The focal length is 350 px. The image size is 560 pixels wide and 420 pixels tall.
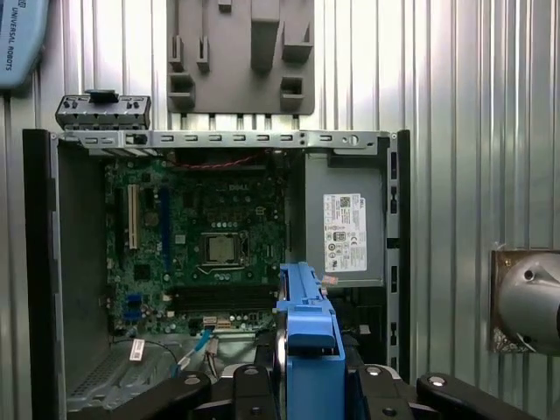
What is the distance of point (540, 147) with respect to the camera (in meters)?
0.527

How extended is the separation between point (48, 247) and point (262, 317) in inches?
10.87

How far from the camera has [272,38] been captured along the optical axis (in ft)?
1.283

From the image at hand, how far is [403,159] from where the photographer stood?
335 millimetres

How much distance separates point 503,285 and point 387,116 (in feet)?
1.008

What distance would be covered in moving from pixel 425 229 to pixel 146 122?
1.335 ft

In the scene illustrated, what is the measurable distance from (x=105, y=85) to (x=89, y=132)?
0.209m

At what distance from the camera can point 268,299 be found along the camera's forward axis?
476 millimetres

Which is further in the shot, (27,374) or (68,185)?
(27,374)

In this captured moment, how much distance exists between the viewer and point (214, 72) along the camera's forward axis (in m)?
0.481

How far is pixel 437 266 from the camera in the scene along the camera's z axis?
51.7 centimetres

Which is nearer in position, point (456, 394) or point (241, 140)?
point (456, 394)

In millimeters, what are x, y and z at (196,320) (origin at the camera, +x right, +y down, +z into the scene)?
(-114, 145, 471)

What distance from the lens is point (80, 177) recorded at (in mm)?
378

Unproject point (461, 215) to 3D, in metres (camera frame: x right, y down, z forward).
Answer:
(0.274, 0.002, 0.519)

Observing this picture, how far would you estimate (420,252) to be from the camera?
0.515 meters

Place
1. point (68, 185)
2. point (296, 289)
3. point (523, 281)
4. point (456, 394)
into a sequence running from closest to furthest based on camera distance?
point (456, 394) < point (296, 289) < point (68, 185) < point (523, 281)

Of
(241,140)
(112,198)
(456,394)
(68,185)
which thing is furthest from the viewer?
(112,198)

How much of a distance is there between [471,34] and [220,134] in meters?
0.440

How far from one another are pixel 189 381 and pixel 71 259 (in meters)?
0.303

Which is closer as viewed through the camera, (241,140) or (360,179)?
(241,140)

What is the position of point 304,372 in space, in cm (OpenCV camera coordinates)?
(0.9, 5.6, 12.2)

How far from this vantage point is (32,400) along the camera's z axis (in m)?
0.313
